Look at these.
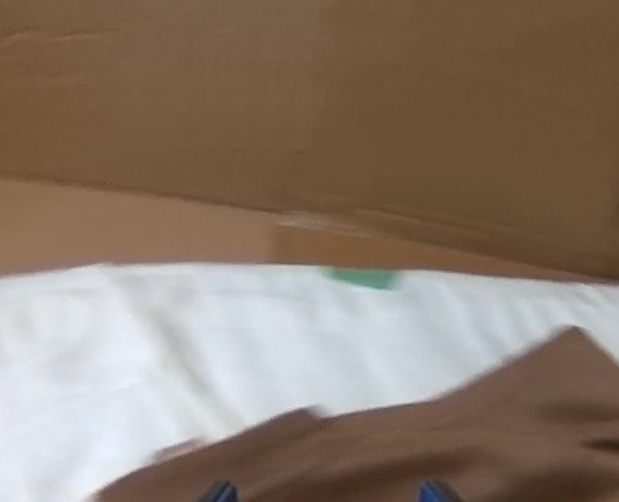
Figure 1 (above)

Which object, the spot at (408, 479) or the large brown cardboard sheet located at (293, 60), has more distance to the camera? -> large brown cardboard sheet located at (293, 60)
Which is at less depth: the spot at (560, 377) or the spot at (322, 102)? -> spot at (560, 377)
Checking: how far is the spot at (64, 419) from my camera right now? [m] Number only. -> 0.213
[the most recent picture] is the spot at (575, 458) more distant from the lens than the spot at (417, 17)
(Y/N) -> N
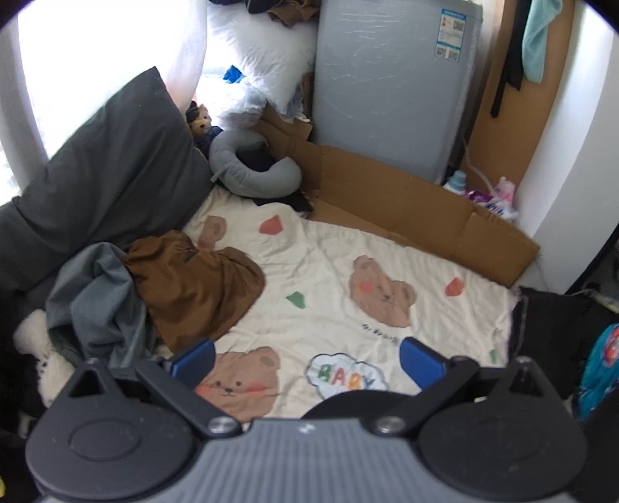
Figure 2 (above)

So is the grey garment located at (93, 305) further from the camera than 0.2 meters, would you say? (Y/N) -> Y
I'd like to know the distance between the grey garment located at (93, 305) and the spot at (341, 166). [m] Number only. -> 0.739
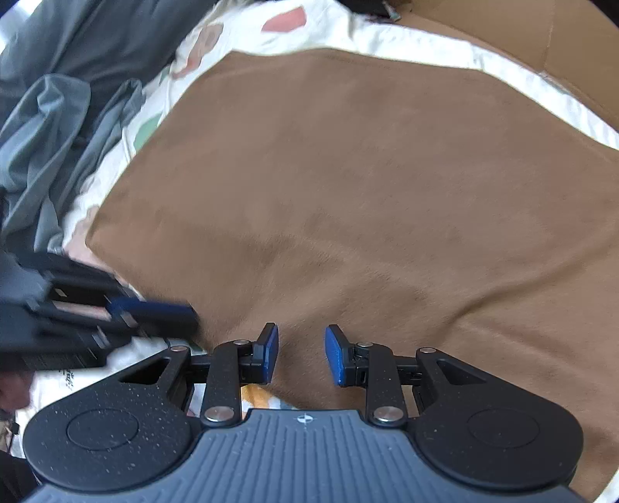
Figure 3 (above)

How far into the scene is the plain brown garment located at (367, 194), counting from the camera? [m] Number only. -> 0.206
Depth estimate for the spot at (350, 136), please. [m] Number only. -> 0.234
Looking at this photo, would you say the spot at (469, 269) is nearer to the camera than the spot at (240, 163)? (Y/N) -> Y
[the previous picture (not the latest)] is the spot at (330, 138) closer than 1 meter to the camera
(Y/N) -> Y
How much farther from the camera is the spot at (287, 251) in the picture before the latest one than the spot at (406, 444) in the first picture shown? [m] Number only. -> 0.517
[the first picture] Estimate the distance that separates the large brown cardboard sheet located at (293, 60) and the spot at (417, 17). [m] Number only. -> 0.069
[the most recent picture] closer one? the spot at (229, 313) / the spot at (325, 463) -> spot at (325, 463)
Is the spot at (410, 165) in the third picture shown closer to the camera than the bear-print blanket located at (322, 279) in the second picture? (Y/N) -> Y
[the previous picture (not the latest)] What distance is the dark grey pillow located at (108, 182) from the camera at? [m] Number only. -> 0.489
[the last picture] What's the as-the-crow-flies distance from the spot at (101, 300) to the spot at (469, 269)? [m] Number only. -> 0.245
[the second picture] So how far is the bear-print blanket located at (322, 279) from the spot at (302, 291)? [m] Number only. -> 0.059
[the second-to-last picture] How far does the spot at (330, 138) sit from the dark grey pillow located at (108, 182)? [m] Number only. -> 0.597
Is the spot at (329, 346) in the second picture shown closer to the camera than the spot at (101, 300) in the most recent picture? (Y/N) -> N
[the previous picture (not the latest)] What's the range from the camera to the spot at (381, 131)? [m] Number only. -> 0.678
